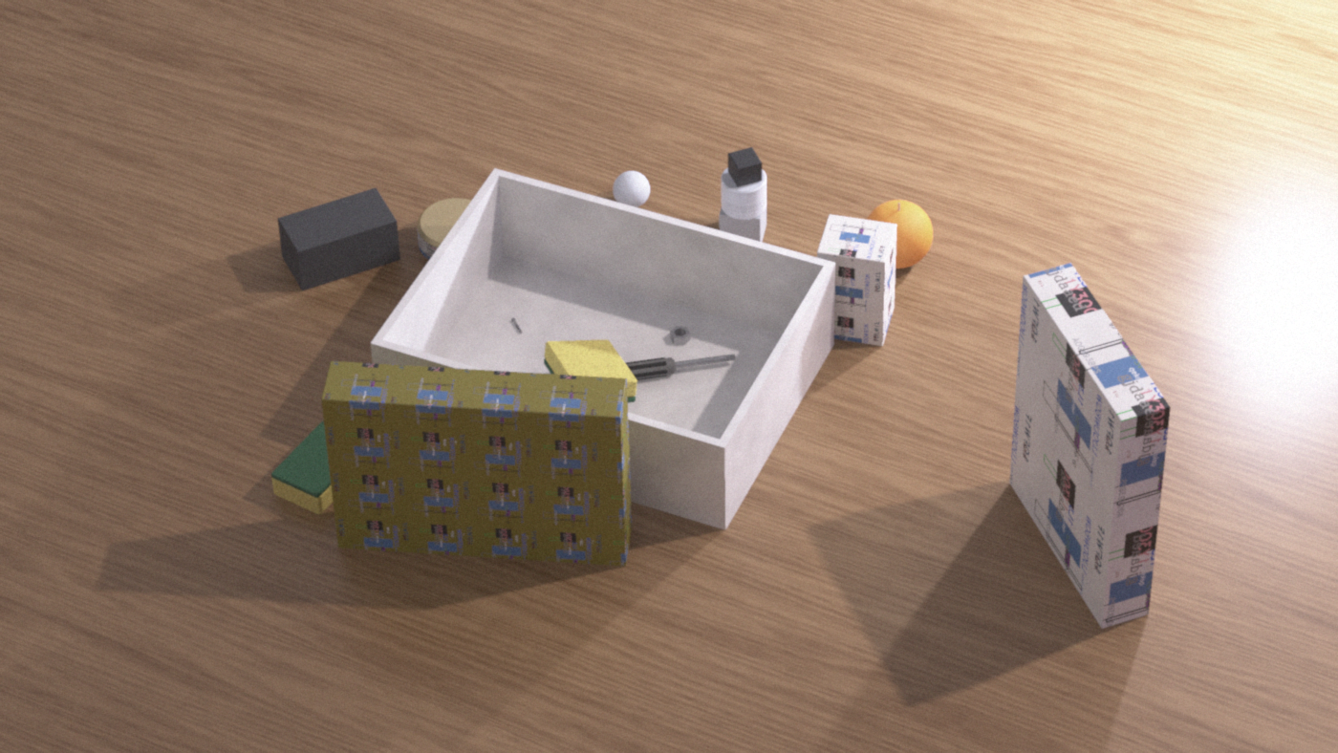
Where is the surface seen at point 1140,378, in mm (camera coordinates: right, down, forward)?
(452, 2, 3603)

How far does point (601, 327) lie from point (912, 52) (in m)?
0.591

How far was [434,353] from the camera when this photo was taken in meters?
4.061

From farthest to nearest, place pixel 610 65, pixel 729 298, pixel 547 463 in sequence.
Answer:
pixel 610 65
pixel 729 298
pixel 547 463

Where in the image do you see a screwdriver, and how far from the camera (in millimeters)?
(669, 365), 4022 millimeters

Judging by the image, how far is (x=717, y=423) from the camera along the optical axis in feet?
13.061

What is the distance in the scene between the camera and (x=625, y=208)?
405.4cm

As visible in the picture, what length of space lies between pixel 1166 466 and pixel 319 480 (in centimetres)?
88.2

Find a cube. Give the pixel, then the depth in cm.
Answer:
(744, 166), 410.8 cm

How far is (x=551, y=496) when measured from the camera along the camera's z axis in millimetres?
3778

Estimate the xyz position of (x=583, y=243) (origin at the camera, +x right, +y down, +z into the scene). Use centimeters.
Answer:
(-9.4, -14.6, 411.2)

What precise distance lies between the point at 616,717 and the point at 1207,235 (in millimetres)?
952

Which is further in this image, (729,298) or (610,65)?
(610,65)

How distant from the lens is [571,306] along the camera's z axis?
13.505 ft

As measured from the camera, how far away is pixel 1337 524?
3864 mm

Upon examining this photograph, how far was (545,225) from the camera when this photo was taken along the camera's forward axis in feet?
13.512

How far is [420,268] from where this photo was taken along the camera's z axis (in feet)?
13.681

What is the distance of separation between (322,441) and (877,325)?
611mm

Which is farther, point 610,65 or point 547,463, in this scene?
point 610,65
